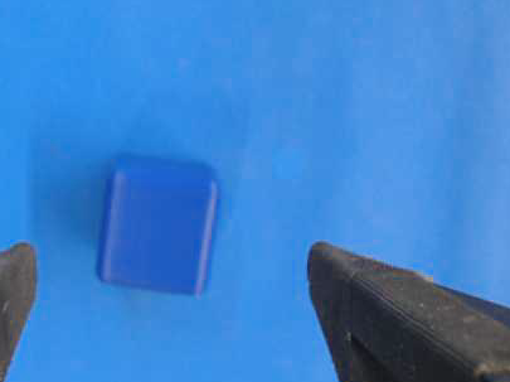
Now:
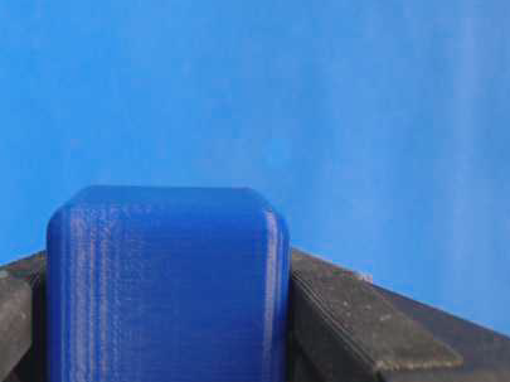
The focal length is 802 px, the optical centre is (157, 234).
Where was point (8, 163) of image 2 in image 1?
out of view
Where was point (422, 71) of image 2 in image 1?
[457, 76]
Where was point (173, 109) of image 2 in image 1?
[164, 116]
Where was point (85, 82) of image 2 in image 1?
[60, 84]
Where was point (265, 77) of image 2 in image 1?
[272, 81]
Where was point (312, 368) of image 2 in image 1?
on the gripper
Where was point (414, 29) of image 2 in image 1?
[451, 27]
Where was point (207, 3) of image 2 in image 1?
out of view
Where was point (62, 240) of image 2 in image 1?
moved
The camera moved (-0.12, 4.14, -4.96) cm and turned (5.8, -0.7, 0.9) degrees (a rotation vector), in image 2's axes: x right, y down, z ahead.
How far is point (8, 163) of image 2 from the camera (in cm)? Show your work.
In image 1: out of view, so can't triangulate
Estimated depth ≈ 35.4 cm
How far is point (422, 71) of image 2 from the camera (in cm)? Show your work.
In image 1: (457, 76)
Lens distortion: small
Corrected for the turn = (457, 76) rotated by (-5.8, 0.7, -0.9) degrees = (462, 154)
Disparity in y = 154 − 71 = 83 px
Pixels from centre = 154 − 234 = -80 px
Depth = (focal length × move down − pixels from centre × move ahead) / disparity = (802 × 4.14 − (-80) × (-4.96)) / 83 = (3320.28 − 396.8) / 83 = 2923.48 / 83 = 35.2 cm
